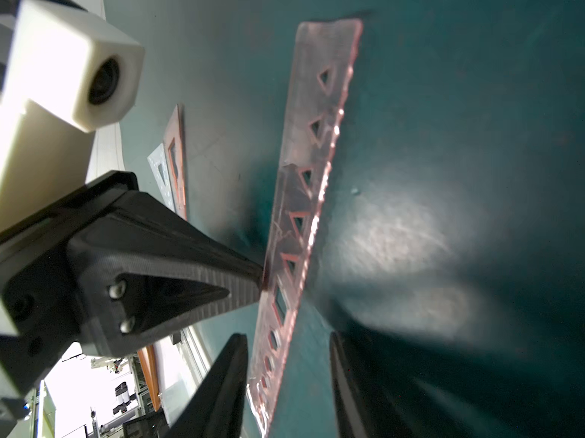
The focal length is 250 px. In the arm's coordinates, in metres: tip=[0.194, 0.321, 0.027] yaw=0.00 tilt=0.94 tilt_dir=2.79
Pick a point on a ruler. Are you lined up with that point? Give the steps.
Ruler: pixel (308, 175)
Where the gripper would land if lowered straight down: (319, 330)
Gap right in the picture ≈ -0.006 m
Gap up in the picture ≈ 0.061 m
Picture right, in the arm's axes = (cos(yaw), sin(yaw)) = (cos(0.00), sin(0.00)) = (1.000, 0.000)
Picture up, in the arm's axes = (-sin(yaw), cos(yaw)) = (0.000, 1.000)
Move = gap right × picture right + gap up × picture up = -0.006 × (1.000, 0.000) + 0.061 × (0.000, 1.000) = (-0.006, 0.061) m
Goal = tip + move = (0.194, 0.321) + (-0.006, 0.061) = (0.188, 0.382) m
Distance to move = √((-0.006)² + 0.061²) = 0.061 m
Lined up (within 0.02 m)? 0.061 ≥ 0.02, so no
